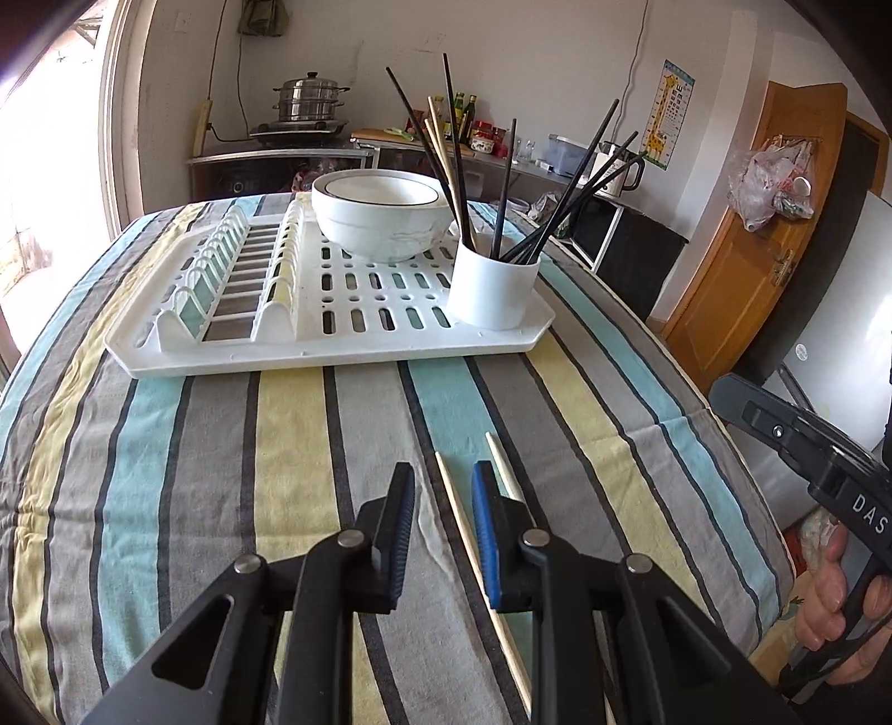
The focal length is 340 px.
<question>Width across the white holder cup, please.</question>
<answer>Around 6.7 centimeters across.</answer>
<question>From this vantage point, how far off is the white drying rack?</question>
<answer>Roughly 24.9 centimeters.</answer>
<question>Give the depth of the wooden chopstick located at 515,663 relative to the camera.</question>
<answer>11.7 centimeters or so.</answer>
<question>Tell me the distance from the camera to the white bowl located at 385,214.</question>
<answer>Approximately 26.4 centimeters.</answer>
